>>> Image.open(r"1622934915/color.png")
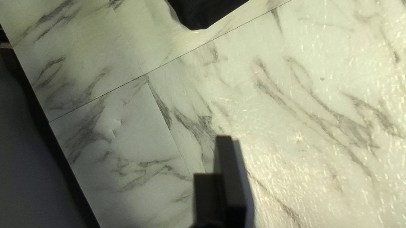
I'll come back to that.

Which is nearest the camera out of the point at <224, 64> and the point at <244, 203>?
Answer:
the point at <244, 203>
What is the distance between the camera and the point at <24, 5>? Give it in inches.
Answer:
~23.3 inches
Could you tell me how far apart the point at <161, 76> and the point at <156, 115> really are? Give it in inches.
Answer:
~2.0 inches
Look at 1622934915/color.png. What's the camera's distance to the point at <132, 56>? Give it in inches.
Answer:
~22.5 inches
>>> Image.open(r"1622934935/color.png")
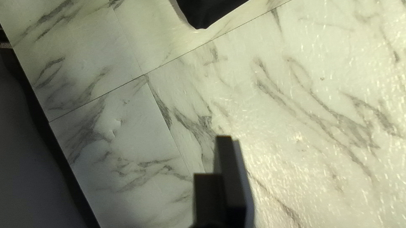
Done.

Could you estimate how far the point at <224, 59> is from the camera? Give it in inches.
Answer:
~21.7 inches
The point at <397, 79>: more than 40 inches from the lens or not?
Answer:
nope
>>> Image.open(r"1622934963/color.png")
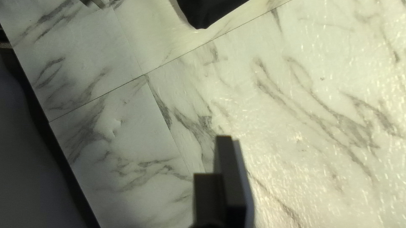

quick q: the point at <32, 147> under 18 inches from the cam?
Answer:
nope
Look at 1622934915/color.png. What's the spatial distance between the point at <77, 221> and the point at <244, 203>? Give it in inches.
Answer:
~21.1 inches
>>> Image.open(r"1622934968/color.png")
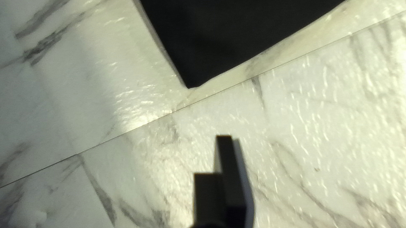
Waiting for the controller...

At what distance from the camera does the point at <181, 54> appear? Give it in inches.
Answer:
~14.4 inches
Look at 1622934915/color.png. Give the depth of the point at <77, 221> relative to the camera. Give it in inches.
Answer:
~23.5 inches
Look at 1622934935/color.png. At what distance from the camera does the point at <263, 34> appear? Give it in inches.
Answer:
~21.2 inches
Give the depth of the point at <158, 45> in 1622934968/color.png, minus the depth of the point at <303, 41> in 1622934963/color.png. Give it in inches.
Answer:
-5.8 inches
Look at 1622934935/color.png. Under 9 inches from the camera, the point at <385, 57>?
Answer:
nope
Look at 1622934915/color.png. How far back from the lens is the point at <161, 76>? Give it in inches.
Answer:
~22.3 inches
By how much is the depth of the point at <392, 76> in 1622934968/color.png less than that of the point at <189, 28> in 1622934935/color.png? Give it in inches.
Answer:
7.1 inches
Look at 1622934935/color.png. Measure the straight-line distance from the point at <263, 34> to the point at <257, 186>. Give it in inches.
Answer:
~7.3 inches
